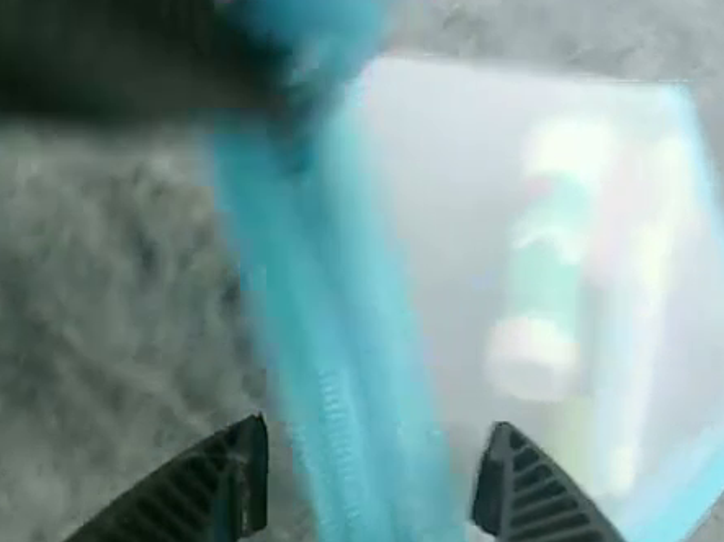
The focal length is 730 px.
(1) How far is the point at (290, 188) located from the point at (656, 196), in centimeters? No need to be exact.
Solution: around 20 cm
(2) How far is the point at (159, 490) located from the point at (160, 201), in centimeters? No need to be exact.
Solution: around 9 cm
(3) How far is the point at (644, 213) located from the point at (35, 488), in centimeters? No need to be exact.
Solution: around 23 cm
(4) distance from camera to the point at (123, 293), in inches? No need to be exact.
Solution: around 6 in
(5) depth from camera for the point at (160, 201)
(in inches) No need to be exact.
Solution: around 7 in
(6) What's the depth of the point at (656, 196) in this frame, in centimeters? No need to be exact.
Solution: around 29 cm
